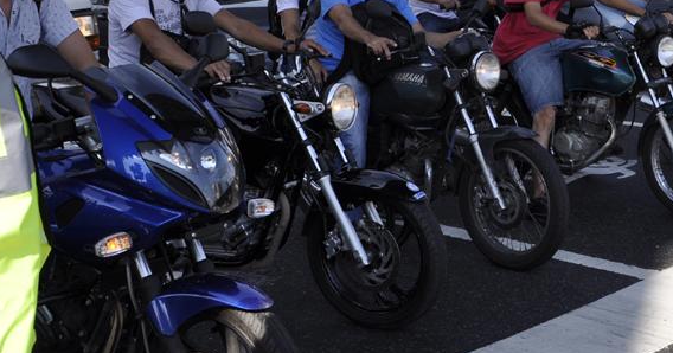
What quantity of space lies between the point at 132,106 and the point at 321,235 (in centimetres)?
182

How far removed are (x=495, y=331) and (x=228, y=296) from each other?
6.73 feet

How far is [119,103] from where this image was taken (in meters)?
3.33

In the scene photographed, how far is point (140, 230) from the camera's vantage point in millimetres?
3286

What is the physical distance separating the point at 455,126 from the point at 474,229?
0.53m

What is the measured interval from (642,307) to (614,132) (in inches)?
66.2

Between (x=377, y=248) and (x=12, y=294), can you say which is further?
(x=377, y=248)

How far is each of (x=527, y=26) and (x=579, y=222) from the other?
46.4 inches

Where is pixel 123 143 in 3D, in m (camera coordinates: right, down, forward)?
(-0.57, -0.09, 3.28)

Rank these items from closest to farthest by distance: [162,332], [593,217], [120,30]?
1. [162,332]
2. [120,30]
3. [593,217]

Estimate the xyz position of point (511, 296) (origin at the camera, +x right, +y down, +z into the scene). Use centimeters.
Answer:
(81, 56, 550)

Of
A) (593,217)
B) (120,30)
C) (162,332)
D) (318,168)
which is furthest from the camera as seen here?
(593,217)

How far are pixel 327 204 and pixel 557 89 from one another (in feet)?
7.49

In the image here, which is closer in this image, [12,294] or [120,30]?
[12,294]

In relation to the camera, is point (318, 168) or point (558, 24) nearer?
point (318, 168)

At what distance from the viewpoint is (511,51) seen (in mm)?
6819

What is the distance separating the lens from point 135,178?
326 centimetres

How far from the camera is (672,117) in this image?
6.63 metres

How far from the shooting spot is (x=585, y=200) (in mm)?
7421

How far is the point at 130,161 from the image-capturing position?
326 cm

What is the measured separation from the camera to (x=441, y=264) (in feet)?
15.3

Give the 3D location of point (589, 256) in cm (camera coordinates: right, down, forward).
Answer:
(131, 42, 614)

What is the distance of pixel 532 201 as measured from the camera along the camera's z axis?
5.74 metres
